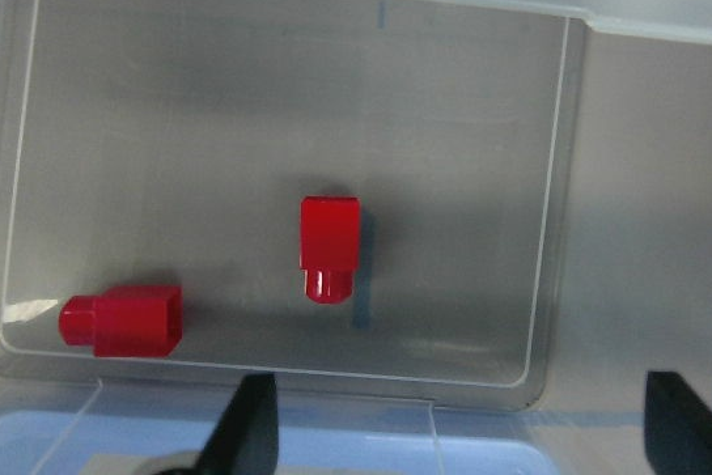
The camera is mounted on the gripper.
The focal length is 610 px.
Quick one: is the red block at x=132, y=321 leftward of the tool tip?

Yes.

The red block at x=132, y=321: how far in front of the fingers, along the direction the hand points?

Approximately 170 millimetres.

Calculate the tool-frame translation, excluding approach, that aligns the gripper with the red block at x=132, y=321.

Left: 169 millimetres, down: 48 millimetres.

